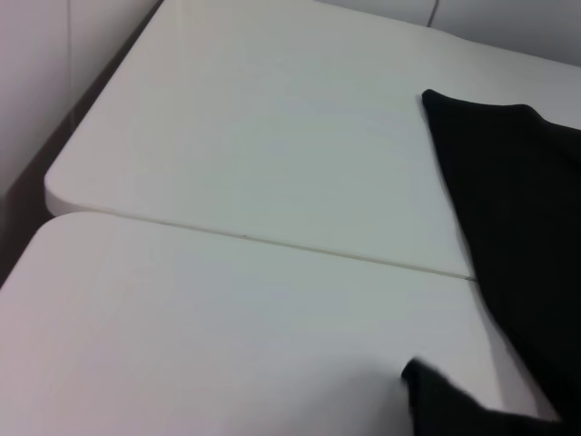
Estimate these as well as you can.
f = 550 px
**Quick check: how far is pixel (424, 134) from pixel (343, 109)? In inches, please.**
3.2 inches

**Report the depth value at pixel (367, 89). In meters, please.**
0.591 meters

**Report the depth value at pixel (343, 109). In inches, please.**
21.2 inches

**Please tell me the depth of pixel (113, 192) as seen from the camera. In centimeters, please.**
35.7 centimeters

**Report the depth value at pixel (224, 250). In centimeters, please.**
33.7 centimeters

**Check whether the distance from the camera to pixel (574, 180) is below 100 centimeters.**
Yes

